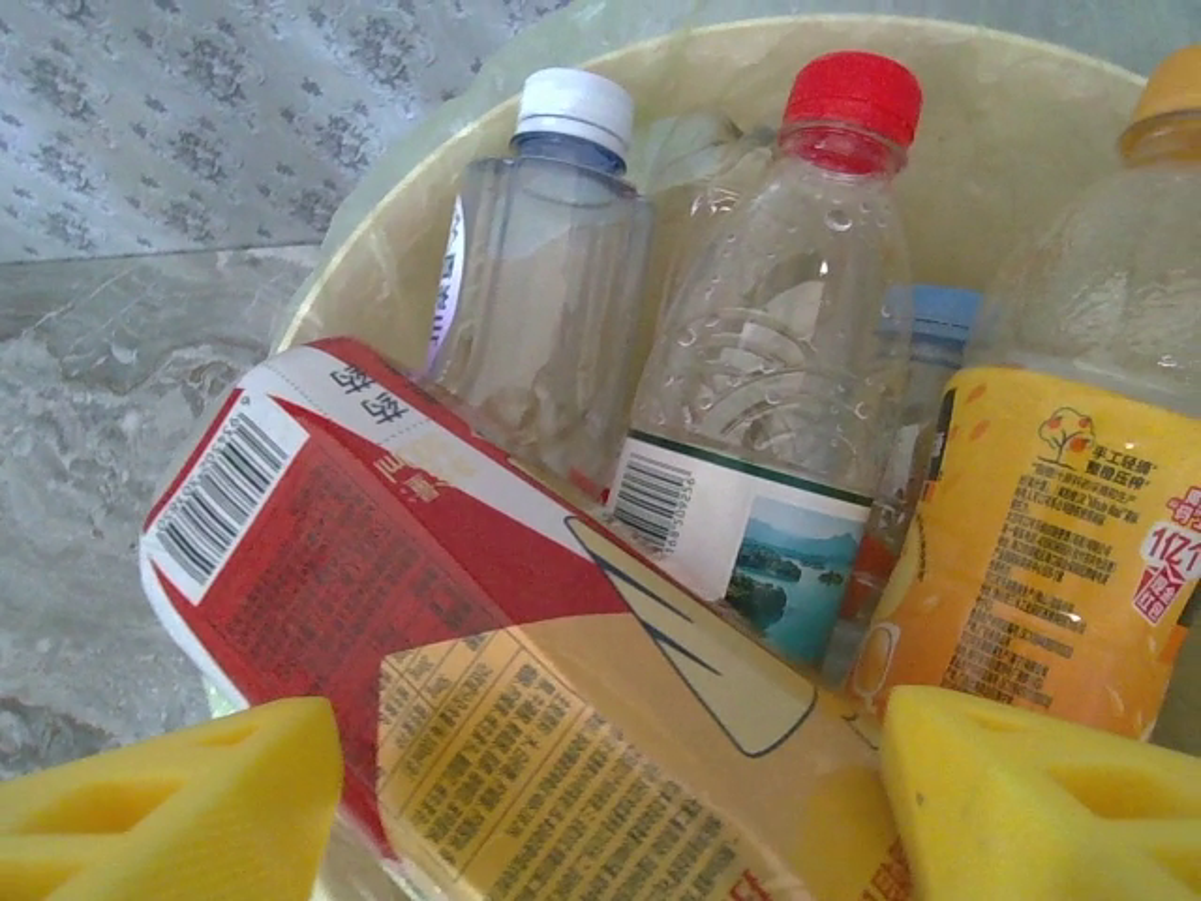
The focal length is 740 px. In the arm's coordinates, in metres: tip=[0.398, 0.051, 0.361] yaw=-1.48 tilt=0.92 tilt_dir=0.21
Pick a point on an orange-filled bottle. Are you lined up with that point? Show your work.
Orange-filled bottle: at (1051, 545)
Where the gripper would land if lowered straight down: (611, 728)
Error right in the image: about 0.077 m
Error up in the image: about 0.033 m
Image right, in the arm's axes = (cos(yaw), sin(yaw)) = (cos(-1.48), sin(-1.48)) = (0.091, -0.996)
Image up, in the arm's axes = (-sin(yaw), cos(yaw)) = (0.996, 0.091)
Move = error right * image right + error up * image up = 0.077 * (0.091, -0.996) + 0.033 * (0.996, 0.091) = (0.040, -0.074) m
New position = tip + move = (0.398, 0.051) + (0.040, -0.074) = (0.438, -0.023) m
Length of the move = sqrt(0.040^2 + (-0.074)^2) = 0.084 m
Lined up (within 0.02 m)? 0.084 >= 0.02, so no
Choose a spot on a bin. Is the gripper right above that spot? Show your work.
Bin: at (376, 244)
Where the gripper would land if lowered straight down: (611, 728)
Error right in the image: about -0.069 m
Error up in the image: about 0.132 m
Image right, in the arm's axes = (cos(yaw), sin(yaw)) = (cos(-1.48), sin(-1.48)) = (0.091, -0.996)
Image up, in the arm's axes = (-sin(yaw), cos(yaw)) = (0.996, 0.091)
Move = error right * image right + error up * image up = -0.069 * (0.091, -0.996) + 0.132 * (0.996, 0.091) = (0.125, 0.081) m
New position = tip + move = (0.398, 0.051) + (0.125, 0.081) = (0.523, 0.132) m
Length of the move = sqrt(0.125^2 + 0.081^2) = 0.149 m
Lined up (within 0.02 m)? 0.149 >= 0.02, so no
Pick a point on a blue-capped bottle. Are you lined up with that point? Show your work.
Blue-capped bottle: at (933, 310)
Where the gripper would land if lowered straight down: (611, 728)
Error right in the image: about 0.081 m
Error up in the image: about 0.112 m
Image right, in the arm's axes = (cos(yaw), sin(yaw)) = (cos(-1.48), sin(-1.48)) = (0.091, -0.996)
Image up, in the arm's axes = (-sin(yaw), cos(yaw)) = (0.996, 0.091)
Move = error right * image right + error up * image up = 0.081 * (0.091, -0.996) + 0.112 * (0.996, 0.091) = (0.119, -0.070) m
New position = tip + move = (0.398, 0.051) + (0.119, -0.070) = (0.517, -0.019) m
Length of the move = sqrt(0.119^2 + (-0.070)^2) = 0.138 m
Lined up (within 0.02 m)? 0.138 >= 0.02, so no
